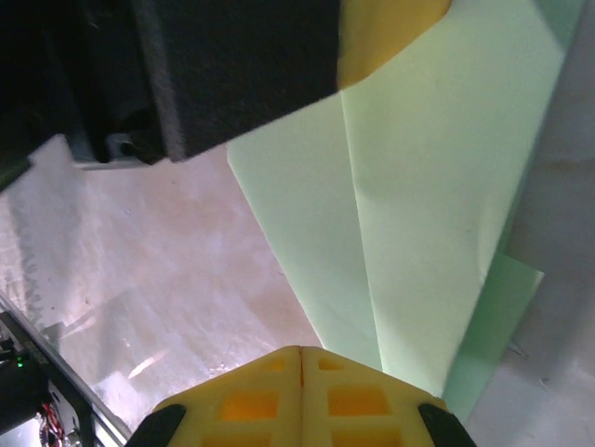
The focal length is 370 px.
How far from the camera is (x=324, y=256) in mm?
124

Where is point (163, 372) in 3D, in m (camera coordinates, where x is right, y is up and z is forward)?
(-0.079, -0.086, 0.214)

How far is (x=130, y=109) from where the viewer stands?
0.234 ft

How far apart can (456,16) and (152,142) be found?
0.075 m

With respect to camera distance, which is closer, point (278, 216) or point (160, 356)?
point (278, 216)

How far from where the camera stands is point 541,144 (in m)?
0.080

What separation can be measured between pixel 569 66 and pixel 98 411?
0.371 metres

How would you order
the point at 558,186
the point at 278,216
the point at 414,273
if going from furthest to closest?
the point at 278,216 → the point at 414,273 → the point at 558,186

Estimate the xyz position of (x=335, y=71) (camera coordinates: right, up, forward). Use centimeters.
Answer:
(0.7, 2.8, 6.5)

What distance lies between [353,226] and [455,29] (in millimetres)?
58

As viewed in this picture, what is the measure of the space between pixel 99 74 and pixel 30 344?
1.354 feet

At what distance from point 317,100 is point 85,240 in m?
0.226

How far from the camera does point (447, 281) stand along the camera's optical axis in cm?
10.0

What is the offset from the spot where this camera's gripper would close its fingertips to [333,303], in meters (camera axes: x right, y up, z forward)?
(0.012, 0.009, 0.033)

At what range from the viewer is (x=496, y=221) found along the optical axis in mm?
89

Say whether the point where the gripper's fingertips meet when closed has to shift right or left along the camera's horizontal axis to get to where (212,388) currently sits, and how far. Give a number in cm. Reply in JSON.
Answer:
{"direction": "left", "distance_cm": 1.7}

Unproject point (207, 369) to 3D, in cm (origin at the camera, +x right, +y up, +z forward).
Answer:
(-4.5, -7.1, 18.4)

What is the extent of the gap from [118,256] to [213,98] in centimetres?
18.3

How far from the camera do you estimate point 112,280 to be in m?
0.228

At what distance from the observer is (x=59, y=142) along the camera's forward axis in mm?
230

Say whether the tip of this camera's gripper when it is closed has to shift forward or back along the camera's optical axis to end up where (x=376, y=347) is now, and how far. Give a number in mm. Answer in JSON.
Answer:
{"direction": "forward", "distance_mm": 26}

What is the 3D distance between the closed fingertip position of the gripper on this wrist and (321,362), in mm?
14

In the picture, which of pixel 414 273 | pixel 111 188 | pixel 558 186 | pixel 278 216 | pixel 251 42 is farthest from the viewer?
pixel 111 188

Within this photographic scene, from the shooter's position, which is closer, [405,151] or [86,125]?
[86,125]

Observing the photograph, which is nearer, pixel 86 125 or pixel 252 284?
pixel 86 125

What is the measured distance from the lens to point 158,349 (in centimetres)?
21.1

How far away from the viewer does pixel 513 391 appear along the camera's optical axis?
9.6 cm
